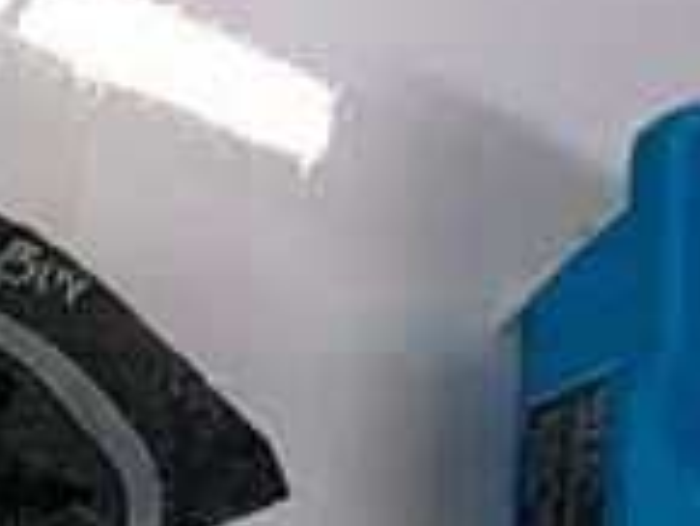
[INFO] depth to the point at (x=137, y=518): 0.193 m
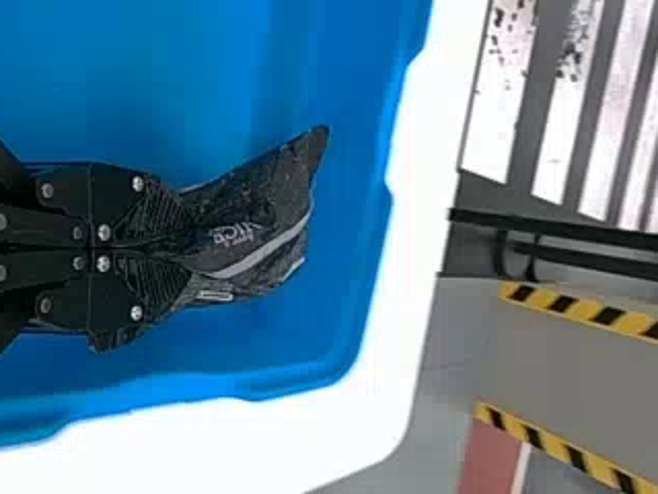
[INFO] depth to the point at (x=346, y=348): 0.270 m
